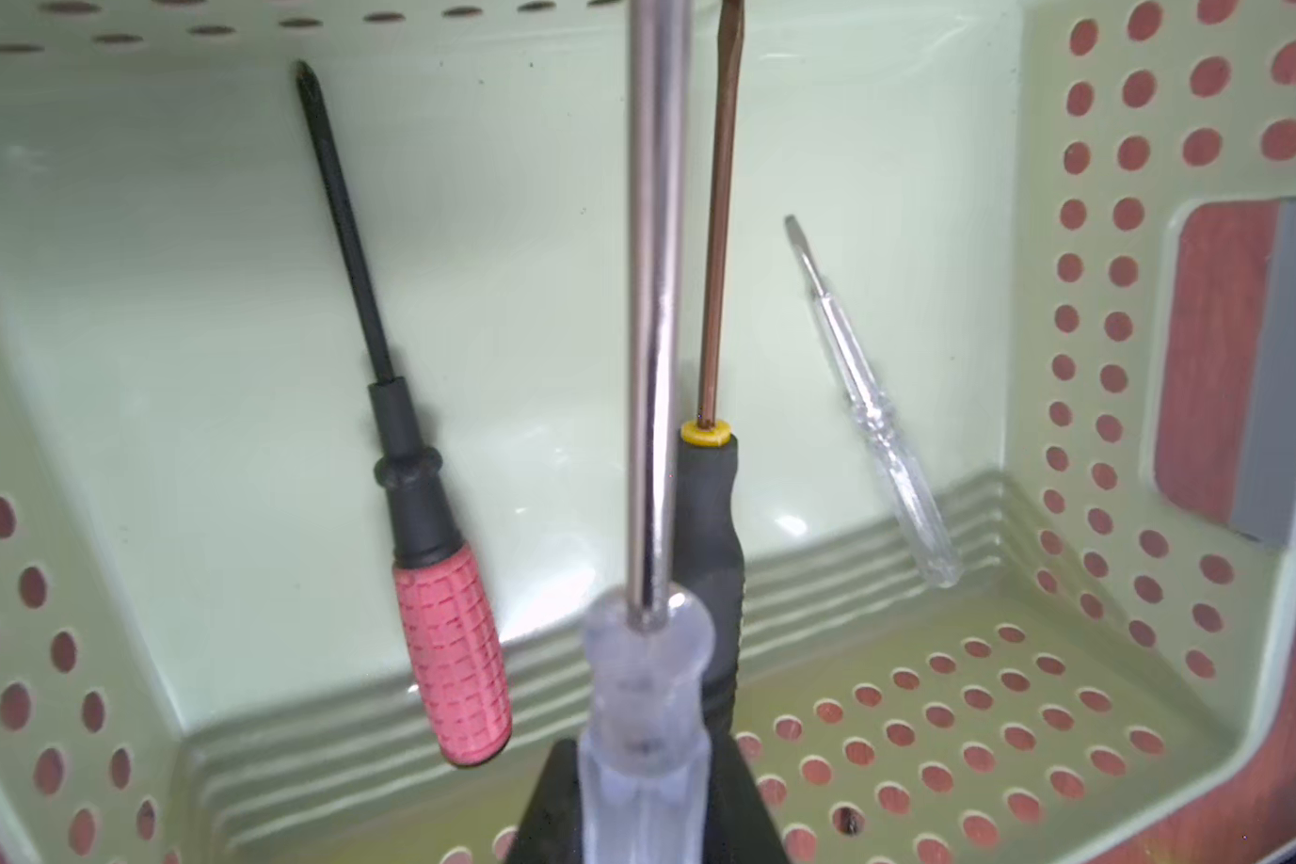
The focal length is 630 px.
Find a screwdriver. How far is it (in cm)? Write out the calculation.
Position in the image: (445, 612)
Endpoints: (317, 79), (481, 762)
Size in the image = √((481 − 317)² + (762 − 79)²) = 702 px
Real size ≈ 16.0 cm
Depth = focal length × real size / size in the image = 630 × 16.0 / 702 = 14.4 cm
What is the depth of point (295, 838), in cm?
17.9
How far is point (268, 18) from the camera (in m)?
0.113
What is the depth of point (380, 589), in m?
0.171
